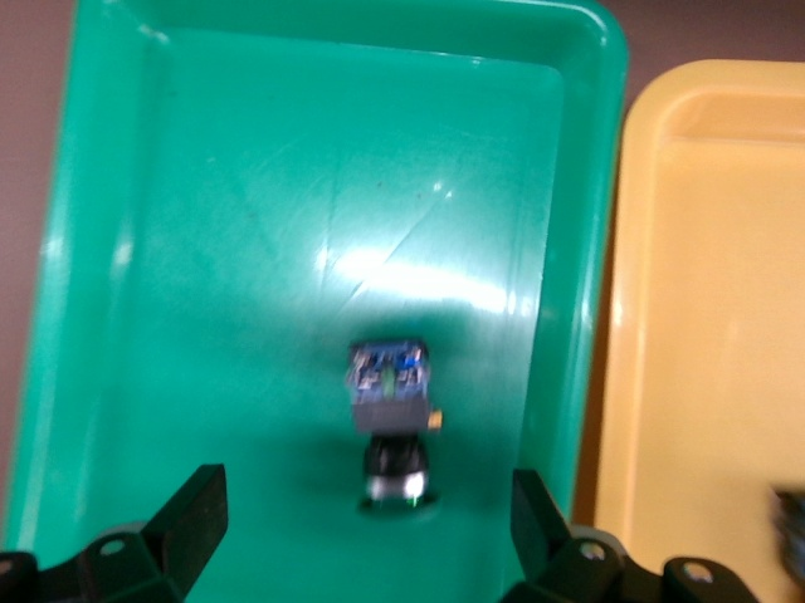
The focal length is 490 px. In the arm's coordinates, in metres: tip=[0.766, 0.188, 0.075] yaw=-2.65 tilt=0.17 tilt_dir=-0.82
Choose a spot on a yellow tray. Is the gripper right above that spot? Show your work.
Yellow tray: pixel (705, 314)
Spot straight below the gripper: (385, 445)
Gap right in the image ≈ 0.153 m
Gap up in the image ≈ 0.055 m
Image right, in the arm's axes = (cos(yaw), sin(yaw)) = (cos(-2.65), sin(-2.65)) = (-0.882, -0.472)
Image up, in the arm's axes = (-sin(yaw), cos(yaw)) = (0.472, -0.882)
Move = gap right * image right + gap up * image up = 0.153 * (-0.882, -0.472) + 0.055 * (0.472, -0.882) = (-0.109, -0.121) m
New position = tip + move = (0.766, 0.188) + (-0.109, -0.121) = (0.657, 0.067) m
Distance to move = sqrt((-0.109)^2 + (-0.121)^2) = 0.163 m
Lined up (within 0.02 m)? 0.163 >= 0.02, so no
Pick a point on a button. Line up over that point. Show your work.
Button: pixel (393, 421)
Spot straight below the gripper: (385, 445)
Gap right in the image ≈ 0.004 m
Gap up in the image ≈ 0.012 m
Image right, in the arm's axes = (cos(yaw), sin(yaw)) = (cos(-2.65), sin(-2.65)) = (-0.882, -0.472)
Image up, in the arm's axes = (-sin(yaw), cos(yaw)) = (0.472, -0.882)
Move = gap right * image right + gap up * image up = 0.004 * (-0.882, -0.472) + 0.012 * (0.472, -0.882) = (0.002, -0.012) m
New position = tip + move = (0.766, 0.188) + (0.002, -0.012) = (0.768, 0.176) m
Distance to move = sqrt(0.002^2 + (-0.012)^2) = 0.012 m
Lined up already (within 0.02 m)? 0.012 < 0.02, so yes
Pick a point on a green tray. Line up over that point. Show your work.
Green tray: pixel (250, 189)
Spot straight below the gripper: (385, 445)
Gap right in the image ≈ -0.067 m
Gap up in the image ≈ 0.122 m
Image right, in the arm's axes = (cos(yaw), sin(yaw)) = (cos(-2.65), sin(-2.65)) = (-0.882, -0.472)
Image up, in the arm's axes = (-sin(yaw), cos(yaw)) = (0.472, -0.882)
Move = gap right * image right + gap up * image up = -0.067 * (-0.882, -0.472) + 0.122 * (0.472, -0.882) = (0.117, -0.076) m
New position = tip + move = (0.766, 0.188) + (0.117, -0.076) = (0.883, 0.112) m
Distance to move = sqrt(0.117^2 + (-0.076)^2) = 0.140 m
Lined up already (within 0.02 m)? 0.140 >= 0.02, so no
